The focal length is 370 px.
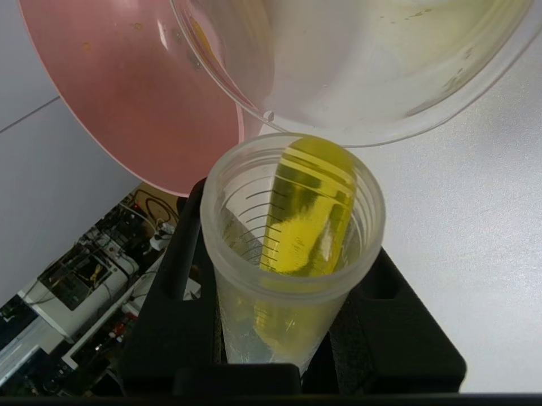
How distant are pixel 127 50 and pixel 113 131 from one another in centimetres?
5.4

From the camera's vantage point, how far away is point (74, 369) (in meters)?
2.34

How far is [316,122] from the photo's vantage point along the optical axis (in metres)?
0.24

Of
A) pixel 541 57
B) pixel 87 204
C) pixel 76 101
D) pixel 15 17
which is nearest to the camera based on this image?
pixel 541 57

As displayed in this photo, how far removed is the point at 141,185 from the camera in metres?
2.24

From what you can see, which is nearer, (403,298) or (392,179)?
(403,298)

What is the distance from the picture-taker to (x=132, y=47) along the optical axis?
0.760ft

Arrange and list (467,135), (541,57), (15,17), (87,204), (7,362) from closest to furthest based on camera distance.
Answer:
(541,57), (467,135), (15,17), (87,204), (7,362)

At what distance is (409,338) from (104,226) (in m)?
2.78

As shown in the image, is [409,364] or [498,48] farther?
[498,48]

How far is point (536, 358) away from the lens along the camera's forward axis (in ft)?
0.88

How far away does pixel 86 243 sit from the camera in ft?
8.15

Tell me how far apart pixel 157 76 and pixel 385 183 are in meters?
0.17

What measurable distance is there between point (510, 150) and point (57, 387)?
9.518 feet

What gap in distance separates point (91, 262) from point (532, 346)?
8.671 ft

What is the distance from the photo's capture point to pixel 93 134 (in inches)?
9.07

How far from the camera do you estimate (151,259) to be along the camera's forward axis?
8.397ft

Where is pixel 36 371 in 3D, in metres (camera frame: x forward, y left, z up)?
(2.299, 1.576, -1.136)

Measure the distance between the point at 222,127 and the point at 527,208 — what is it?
177 millimetres

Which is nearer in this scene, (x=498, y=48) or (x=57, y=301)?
(x=498, y=48)

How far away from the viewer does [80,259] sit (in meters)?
2.44

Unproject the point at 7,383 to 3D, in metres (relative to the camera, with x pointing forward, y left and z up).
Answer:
(2.235, 1.736, -1.197)

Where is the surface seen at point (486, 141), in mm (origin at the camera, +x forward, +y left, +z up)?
(186, -104, 30)
